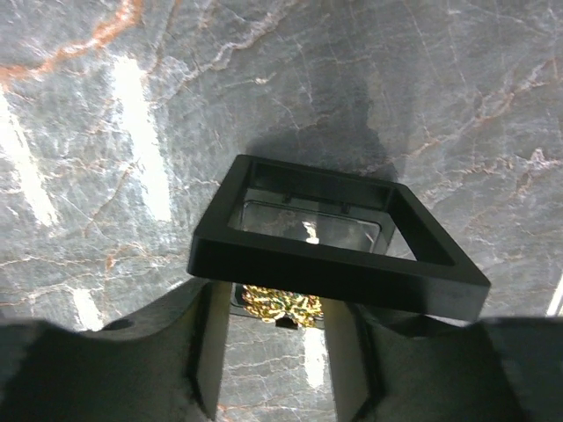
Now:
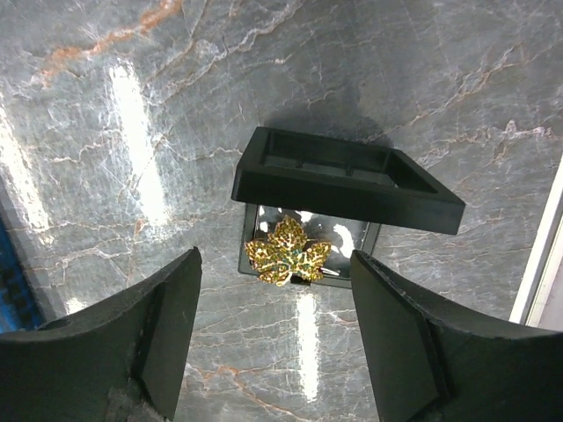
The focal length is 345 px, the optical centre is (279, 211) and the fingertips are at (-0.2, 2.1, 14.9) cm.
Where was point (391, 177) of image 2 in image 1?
[395, 220]
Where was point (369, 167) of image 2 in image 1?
[369, 205]
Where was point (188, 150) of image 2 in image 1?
[159, 181]
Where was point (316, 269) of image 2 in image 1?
[311, 317]
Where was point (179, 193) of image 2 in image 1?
[152, 228]
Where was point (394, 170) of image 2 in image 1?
[398, 212]
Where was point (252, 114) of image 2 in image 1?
[230, 142]
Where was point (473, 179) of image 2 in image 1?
[490, 214]
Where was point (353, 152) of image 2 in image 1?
[349, 188]
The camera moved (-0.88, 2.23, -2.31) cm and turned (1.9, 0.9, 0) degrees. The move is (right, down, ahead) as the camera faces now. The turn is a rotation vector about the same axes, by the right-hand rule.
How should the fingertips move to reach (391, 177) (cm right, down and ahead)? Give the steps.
In image 1: (395, 220)
Lens distortion: small
Corrected for the turn = (395, 220) rotated by (-1.9, -0.9, 0) degrees = (389, 231)
Parallax in y = 231 - 177 = 54 px
Pixels from centre = 231 - 211 = 20 px
Depth = (focal length · move down - pixels from centre · move ahead) / parallax = (345 · 2.23 - 20 · (-2.31)) / 54 = (769.35 - (-46.2)) / 54 = 815.55 / 54 = 15.1 cm
Right of the camera = (x - centre x) · depth / focal length = (391 - 279) · 15.1 / 345 = 4.9 cm
Down from the camera = (y - centre y) · depth / focal length = (177 - 211) · 15.1 / 345 = -1.5 cm
From the fingertips = (right, down, depth) - fingertips = (4.9, -1.5, 15.1) - (-0.2, 2.1, 14.9) = (5.1, -3.6, 0.2) cm
Between the fingers? no
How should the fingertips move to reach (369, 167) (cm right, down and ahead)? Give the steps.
In image 1: (369, 205)
Lens distortion: small
Corrected for the turn = (369, 205) rotated by (-1.9, -0.9, 0) degrees = (363, 216)
Parallax in y = 216 - 167 = 49 px
Pixels from centre = 216 - 211 = 5 px
Depth = (focal length · move down - pixels from centre · move ahead) / parallax = (345 · 2.23 - 5 · (-2.31)) / 49 = (769.35 - (-11.55)) / 49 = 780.9 / 49 = 15.9 cm
Right of the camera = (x - centre x) · depth / focal length = (369 - 279) · 15.9 / 345 = 4.1 cm
Down from the camera = (y - centre y) · depth / focal length = (167 - 211) · 15.9 / 345 = -2.0 cm
From the fingertips = (right, down, depth) - fingertips = (4.1, -2.0, 15.9) - (-0.2, 2.1, 14.9) = (4.3, -4.1, 1.0) cm
Between the fingers? no
